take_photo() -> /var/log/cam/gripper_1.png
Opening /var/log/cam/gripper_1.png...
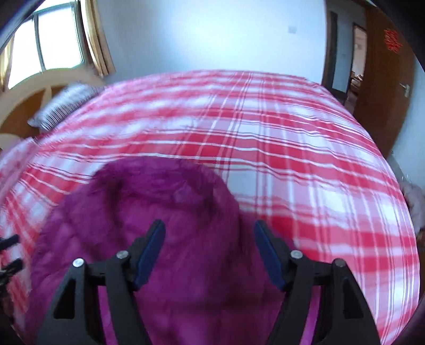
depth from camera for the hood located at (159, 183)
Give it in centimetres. Approximately 21.9cm
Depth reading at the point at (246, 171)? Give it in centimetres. Approximately 26.0cm
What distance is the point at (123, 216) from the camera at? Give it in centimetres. Approximately 20.8cm
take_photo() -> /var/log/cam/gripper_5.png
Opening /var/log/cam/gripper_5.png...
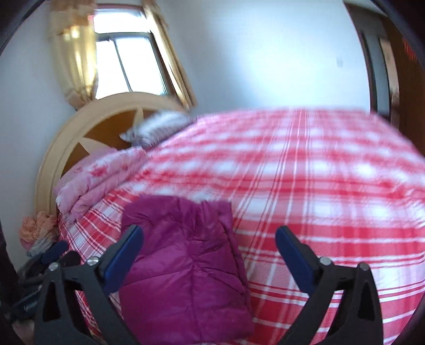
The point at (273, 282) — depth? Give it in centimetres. Approximately 20.3cm
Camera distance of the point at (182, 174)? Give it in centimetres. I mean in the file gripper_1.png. Approximately 20.8cm
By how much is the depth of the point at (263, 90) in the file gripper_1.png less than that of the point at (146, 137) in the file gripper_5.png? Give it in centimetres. 55.9cm
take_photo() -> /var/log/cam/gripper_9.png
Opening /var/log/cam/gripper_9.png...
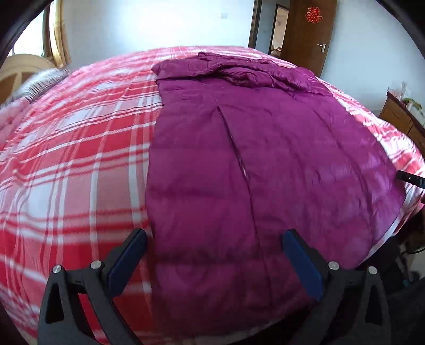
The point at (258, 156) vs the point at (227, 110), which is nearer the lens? The point at (258, 156)
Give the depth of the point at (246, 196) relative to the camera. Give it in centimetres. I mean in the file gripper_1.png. Approximately 23.0cm
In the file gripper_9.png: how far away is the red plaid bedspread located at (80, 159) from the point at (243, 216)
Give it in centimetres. Approximately 17.1cm
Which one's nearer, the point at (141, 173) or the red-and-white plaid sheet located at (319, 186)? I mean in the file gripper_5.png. The red-and-white plaid sheet located at (319, 186)
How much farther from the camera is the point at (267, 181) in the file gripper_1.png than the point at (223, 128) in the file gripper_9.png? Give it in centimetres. 9.1cm
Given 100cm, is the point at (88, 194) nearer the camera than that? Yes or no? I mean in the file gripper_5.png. Yes
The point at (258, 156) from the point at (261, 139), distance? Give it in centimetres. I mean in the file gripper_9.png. Approximately 2.4cm
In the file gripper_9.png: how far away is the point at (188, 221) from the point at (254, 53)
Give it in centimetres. Approximately 108.5cm
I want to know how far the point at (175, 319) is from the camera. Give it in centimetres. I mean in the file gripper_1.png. Approximately 11.7cm
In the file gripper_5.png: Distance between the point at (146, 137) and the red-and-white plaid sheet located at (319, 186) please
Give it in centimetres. Approximately 110.0cm
